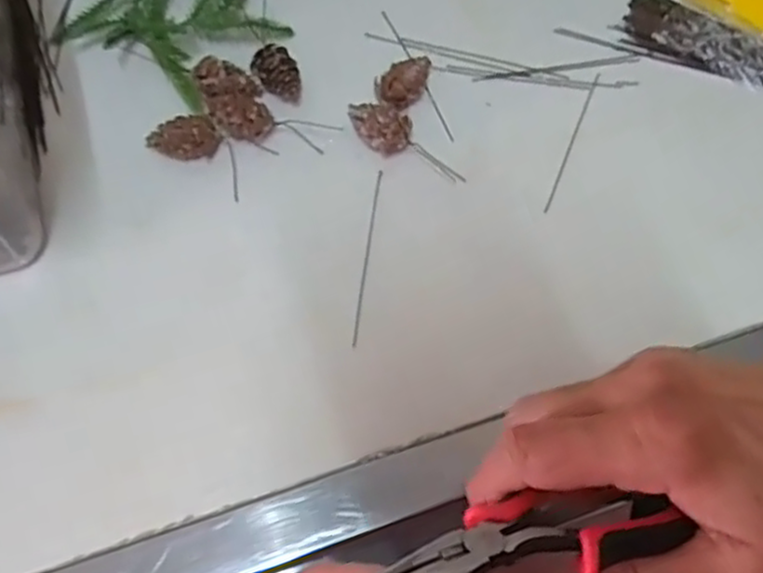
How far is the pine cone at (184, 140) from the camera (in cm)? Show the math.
Endpoints: (146, 143), (222, 135)
Actual span ≈ 4.1 cm
Apparent span = √((222 - 146)² + (143 - 135)²) = 76 px
Focal length ≈ 740 px
Depth = focal length · actual span / apparent span = 740 · 4.1 / 76 = 39.9 cm
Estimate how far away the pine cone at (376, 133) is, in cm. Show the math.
Endpoints: (348, 106), (410, 142)
Actual span ≈ 3.8 cm
Apparent span = √((410 - 348)² + (142 - 106)²) = 72 px
Depth = focal length · actual span / apparent span = 740 · 3.8 / 72 = 39.1 cm
